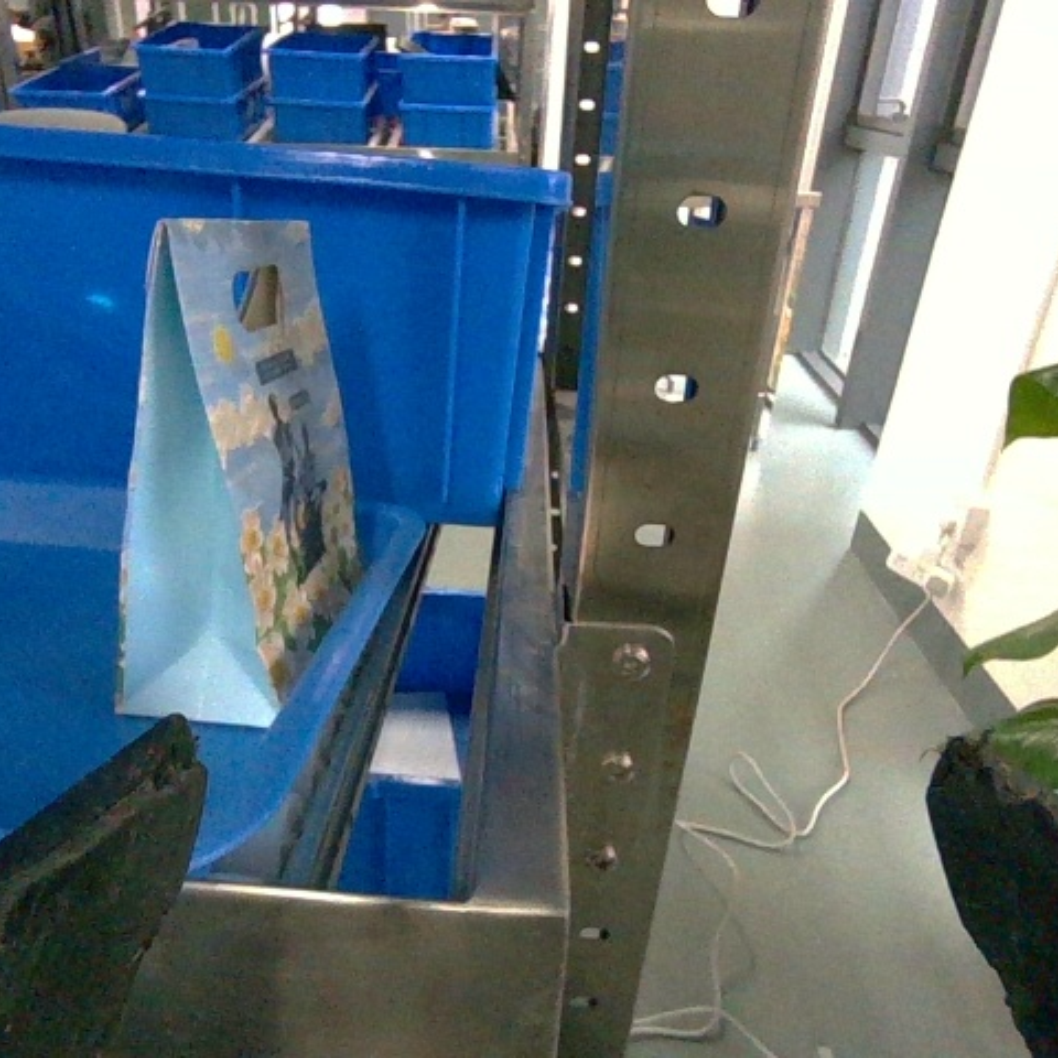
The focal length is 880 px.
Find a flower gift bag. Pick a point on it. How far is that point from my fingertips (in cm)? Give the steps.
Where the fingertips would meet: at (564, 749), depth ~ 10.1 cm
Flower gift bag: at (239, 574), depth ~ 26.4 cm
Ahead = object depth - fingertip depth = 26.4 - 10.1 = 16.3 cm
Right of the fingertips ~ -8.3 cm
Down from the fingertips ~ -1.6 cm
Distance = sqrt(ahead**2 + right**2 + down**2) = sqrt(16.3**2 + (-8.3)**2 + (-1.6)**2) = 18.4 cm
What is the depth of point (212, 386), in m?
0.25
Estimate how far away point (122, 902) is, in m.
0.08
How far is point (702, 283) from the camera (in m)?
0.24
